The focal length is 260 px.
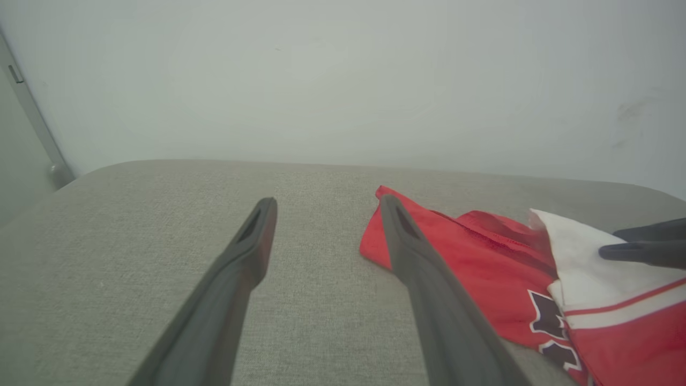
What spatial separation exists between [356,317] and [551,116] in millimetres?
678

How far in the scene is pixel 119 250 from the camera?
0.258 meters

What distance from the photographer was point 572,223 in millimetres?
226

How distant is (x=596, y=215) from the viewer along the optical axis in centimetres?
36.5

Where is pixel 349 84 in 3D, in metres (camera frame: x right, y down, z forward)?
(0.019, -0.213, 0.555)

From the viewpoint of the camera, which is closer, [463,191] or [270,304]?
[270,304]

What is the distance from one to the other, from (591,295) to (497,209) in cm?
16.7

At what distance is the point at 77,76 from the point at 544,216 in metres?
0.848

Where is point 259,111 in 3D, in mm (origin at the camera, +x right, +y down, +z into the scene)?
(-180, -164, 581)

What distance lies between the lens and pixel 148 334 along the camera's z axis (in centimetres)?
19.3

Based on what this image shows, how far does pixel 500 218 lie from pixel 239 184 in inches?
13.25

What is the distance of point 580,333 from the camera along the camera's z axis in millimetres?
188

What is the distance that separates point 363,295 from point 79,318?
0.231 metres

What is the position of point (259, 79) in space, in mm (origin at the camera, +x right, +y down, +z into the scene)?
(-170, -221, 547)

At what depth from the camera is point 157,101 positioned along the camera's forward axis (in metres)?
0.565

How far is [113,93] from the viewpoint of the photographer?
0.552 meters

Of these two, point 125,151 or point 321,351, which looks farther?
point 125,151

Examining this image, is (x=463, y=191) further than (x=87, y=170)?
No

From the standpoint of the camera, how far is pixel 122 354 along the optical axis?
18.0 cm

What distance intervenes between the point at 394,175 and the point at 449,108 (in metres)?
0.272

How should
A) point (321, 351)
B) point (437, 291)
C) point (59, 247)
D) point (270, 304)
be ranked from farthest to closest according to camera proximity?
point (59, 247), point (270, 304), point (321, 351), point (437, 291)

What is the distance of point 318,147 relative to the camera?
2.063 feet

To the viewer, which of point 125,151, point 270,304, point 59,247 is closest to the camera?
point 270,304
